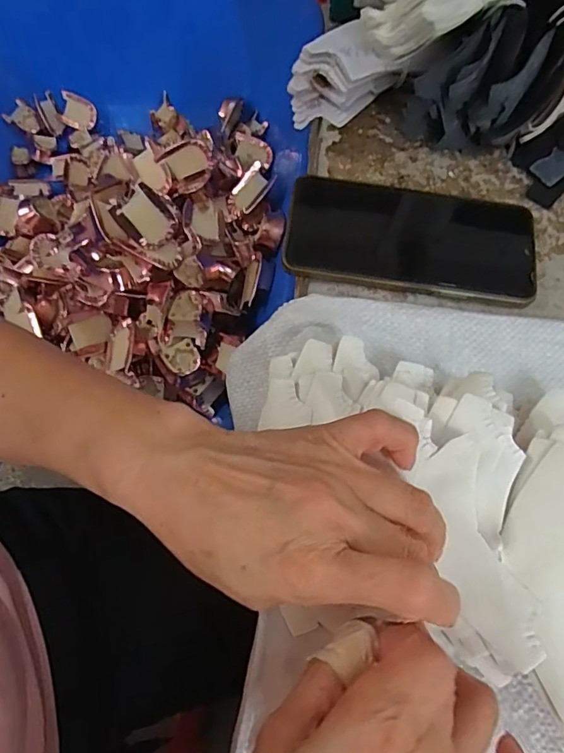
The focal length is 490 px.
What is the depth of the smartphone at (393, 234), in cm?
32.8
